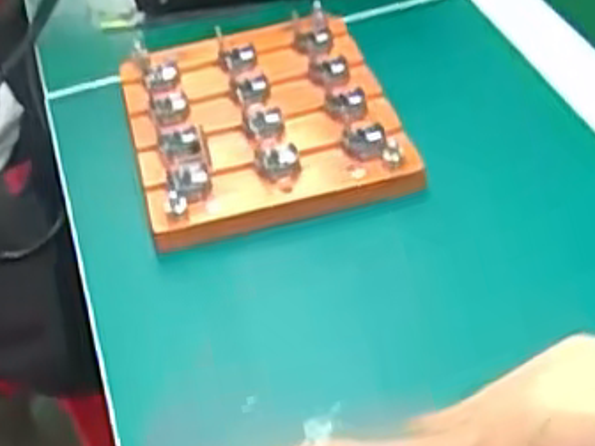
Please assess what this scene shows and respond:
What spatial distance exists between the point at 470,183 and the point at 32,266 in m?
0.351

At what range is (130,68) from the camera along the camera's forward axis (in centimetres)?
68.6

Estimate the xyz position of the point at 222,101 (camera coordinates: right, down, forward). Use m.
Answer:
(-0.045, -0.072, 0.643)

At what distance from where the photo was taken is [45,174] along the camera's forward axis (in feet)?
3.386

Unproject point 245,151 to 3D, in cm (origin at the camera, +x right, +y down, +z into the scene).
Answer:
(-2.9, -4.0, 60.6)

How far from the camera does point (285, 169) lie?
59.4cm

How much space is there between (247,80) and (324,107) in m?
0.062

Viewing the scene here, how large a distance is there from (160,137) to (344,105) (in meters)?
0.107

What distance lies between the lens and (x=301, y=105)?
2.082 feet

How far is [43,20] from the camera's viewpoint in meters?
0.771

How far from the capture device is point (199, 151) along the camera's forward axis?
1.997 ft

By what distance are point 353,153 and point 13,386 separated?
33.52 inches

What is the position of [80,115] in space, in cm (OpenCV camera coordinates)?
(-13.9, -6.8, 69.4)

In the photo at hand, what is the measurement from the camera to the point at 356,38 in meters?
0.714

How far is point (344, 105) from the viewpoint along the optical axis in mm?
624

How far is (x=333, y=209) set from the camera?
58.1 cm

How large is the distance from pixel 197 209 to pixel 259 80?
0.399 feet
